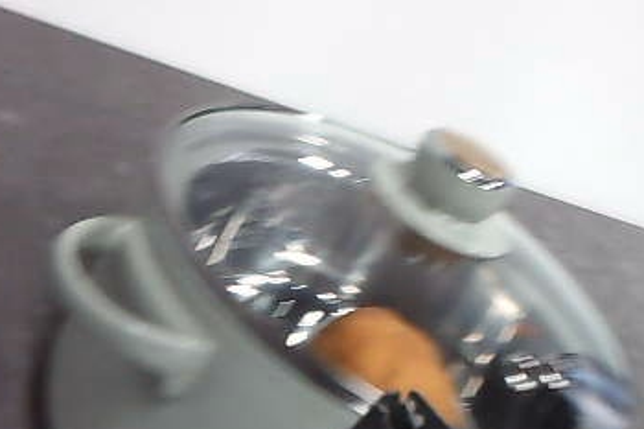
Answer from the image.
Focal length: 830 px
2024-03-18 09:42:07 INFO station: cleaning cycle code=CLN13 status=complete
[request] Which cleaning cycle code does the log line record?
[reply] CLN13
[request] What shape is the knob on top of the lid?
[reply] Round, like a short cylinder
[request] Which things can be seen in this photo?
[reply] A pot with a clear lid, an orange-brown object, dark gripper parts and a dark surface against a white background.
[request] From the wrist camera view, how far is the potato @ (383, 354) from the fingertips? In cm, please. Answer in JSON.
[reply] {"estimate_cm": 23.2}
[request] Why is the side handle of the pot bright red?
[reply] It isn't red; the pot's side handle is a pale grey-green.
